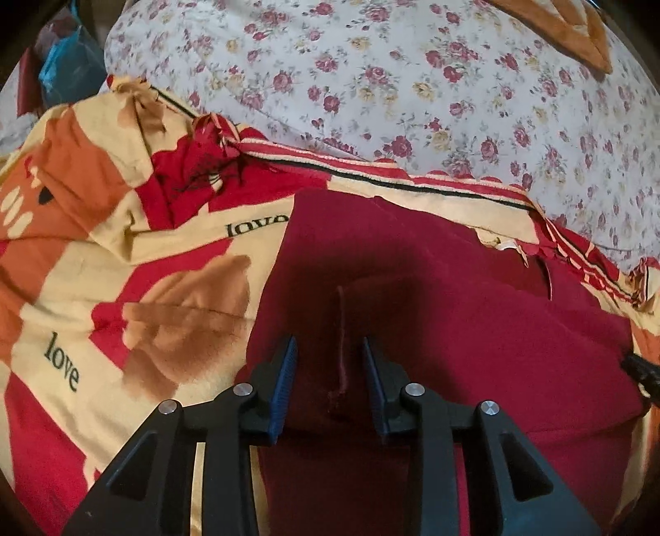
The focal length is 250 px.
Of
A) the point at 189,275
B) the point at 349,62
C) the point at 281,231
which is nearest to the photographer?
the point at 189,275

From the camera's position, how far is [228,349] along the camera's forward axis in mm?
129

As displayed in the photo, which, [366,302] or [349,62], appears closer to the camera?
[366,302]

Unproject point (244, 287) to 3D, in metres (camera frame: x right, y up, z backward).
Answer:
(-0.055, -0.007, -0.154)

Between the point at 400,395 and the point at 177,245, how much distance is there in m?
0.209

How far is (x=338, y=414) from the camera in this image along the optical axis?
9.8 centimetres

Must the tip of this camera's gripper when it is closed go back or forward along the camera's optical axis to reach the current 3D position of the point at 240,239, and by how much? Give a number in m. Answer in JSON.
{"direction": "forward", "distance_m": 0.061}

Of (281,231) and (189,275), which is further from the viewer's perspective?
(281,231)

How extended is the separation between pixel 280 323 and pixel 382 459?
0.080m

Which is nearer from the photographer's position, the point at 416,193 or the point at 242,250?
the point at 242,250

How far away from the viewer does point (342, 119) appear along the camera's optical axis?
9.85 inches

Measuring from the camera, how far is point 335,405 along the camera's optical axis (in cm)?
9.9

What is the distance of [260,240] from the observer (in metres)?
0.187

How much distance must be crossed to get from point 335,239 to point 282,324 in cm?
5.3

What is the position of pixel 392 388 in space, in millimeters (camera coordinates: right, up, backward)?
(21, -37, -77)

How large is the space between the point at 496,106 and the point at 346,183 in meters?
0.221

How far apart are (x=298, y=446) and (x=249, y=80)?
36.3 centimetres

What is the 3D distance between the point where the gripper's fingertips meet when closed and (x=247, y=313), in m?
0.052

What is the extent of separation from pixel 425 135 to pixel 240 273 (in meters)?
0.244

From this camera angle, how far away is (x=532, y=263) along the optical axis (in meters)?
0.217

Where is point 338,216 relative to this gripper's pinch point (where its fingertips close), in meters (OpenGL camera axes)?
(0.005, 0.070, -0.016)

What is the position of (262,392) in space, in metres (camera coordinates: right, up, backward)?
(-0.022, -0.039, -0.076)

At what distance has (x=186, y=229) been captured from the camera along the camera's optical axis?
213 mm

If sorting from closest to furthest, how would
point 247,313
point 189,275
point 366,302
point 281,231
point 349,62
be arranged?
1. point 366,302
2. point 247,313
3. point 189,275
4. point 281,231
5. point 349,62

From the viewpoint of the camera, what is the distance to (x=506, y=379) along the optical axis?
106 mm

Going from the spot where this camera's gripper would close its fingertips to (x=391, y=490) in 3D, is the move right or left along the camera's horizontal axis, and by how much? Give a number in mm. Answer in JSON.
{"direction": "right", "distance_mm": 27}

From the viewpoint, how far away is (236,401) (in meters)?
0.068
